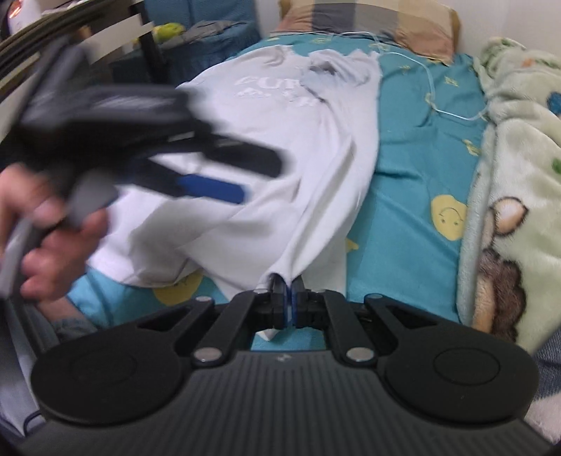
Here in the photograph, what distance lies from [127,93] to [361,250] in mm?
253

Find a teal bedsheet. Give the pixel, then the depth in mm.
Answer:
[414, 168], 331 mm

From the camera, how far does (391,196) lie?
1.034ft

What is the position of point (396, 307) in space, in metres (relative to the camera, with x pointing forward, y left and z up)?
(0.080, -0.038, -0.031)

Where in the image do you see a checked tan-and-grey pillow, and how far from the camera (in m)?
[368, 25], 0.749 m

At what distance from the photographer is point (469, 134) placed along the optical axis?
403mm

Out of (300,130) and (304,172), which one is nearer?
(304,172)

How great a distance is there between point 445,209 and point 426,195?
3.9 cm

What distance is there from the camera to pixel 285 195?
11.52 inches

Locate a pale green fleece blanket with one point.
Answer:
(515, 147)

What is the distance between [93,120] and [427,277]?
0.32 metres

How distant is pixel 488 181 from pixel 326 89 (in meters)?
0.34

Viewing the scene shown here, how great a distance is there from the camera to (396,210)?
297 mm

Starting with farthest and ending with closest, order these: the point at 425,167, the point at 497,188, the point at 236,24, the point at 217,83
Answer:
the point at 236,24
the point at 217,83
the point at 425,167
the point at 497,188

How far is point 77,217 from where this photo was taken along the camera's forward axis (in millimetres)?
127

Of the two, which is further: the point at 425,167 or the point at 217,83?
the point at 217,83

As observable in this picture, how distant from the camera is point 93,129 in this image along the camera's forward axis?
3.96 inches

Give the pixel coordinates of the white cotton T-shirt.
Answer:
[280,147]

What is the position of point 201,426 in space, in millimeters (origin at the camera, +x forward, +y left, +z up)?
(35, 15, -38)

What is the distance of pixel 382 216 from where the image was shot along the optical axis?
0.30m

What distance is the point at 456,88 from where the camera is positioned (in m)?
0.53
